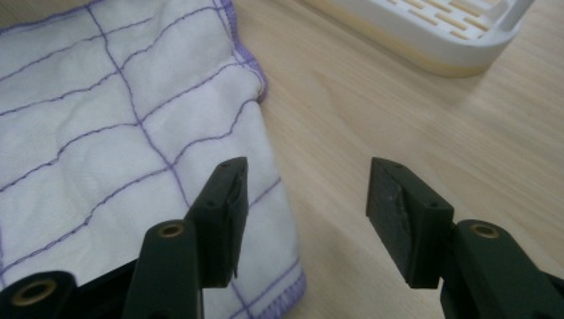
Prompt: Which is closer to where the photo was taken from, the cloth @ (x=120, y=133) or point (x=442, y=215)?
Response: Point (x=442, y=215), I think.

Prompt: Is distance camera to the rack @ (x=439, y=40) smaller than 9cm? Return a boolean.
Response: False

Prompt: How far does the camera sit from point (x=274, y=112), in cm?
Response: The depth is 17.2cm.

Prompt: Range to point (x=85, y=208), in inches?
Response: Approximately 5.8in.

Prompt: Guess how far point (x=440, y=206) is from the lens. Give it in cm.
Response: Around 6.9cm.

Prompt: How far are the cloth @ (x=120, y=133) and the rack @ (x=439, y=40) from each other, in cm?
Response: ~19.1cm

